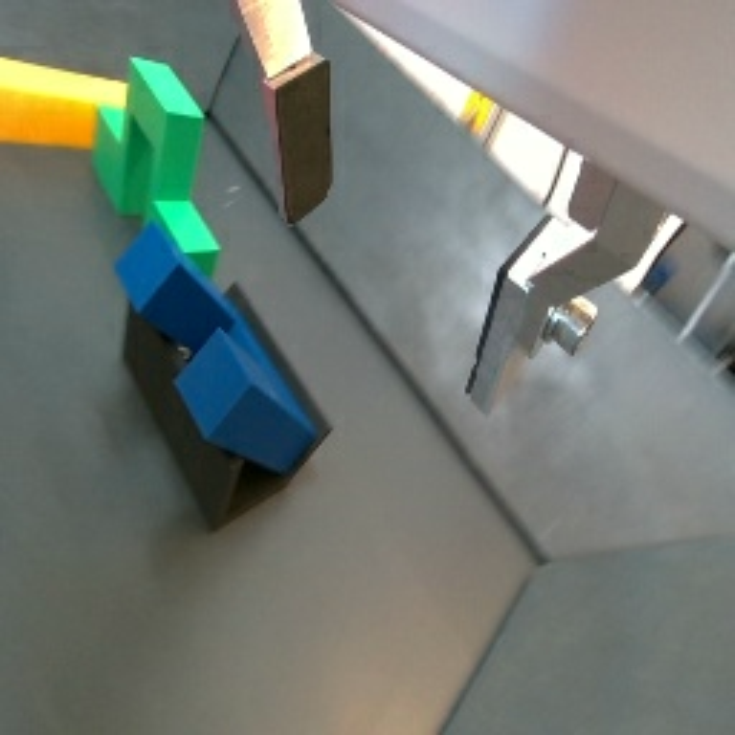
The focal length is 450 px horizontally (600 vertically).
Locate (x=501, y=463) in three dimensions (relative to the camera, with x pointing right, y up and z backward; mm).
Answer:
(129, -63, -406)

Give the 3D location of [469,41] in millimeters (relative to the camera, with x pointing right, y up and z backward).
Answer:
(19, 42, -76)

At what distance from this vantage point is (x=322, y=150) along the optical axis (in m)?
0.154

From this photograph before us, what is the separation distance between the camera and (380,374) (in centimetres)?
43.3

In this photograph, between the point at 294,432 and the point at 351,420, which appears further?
the point at 351,420

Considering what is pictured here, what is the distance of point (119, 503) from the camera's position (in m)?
0.250

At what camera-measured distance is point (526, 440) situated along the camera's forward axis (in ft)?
1.338

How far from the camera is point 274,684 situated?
23.4 cm

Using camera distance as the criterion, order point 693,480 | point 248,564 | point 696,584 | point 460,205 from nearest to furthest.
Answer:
point 248,564 → point 696,584 → point 693,480 → point 460,205

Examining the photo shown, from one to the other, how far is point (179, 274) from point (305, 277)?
234 mm

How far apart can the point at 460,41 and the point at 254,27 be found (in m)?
0.075

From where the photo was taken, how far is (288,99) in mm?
136

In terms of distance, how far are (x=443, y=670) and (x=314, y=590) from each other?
0.092 m

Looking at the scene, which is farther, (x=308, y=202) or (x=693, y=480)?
(x=693, y=480)

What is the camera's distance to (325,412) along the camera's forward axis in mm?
370

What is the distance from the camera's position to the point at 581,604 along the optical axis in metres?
0.322

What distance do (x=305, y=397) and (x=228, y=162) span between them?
32.3 cm

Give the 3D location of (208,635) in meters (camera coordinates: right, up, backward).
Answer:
(-0.078, -0.104, -0.232)

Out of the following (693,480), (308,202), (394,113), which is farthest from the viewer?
(394,113)

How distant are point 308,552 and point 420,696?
0.093 metres

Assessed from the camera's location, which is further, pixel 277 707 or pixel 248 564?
pixel 248 564

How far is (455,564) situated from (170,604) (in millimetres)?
202

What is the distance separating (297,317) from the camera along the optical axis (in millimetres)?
425
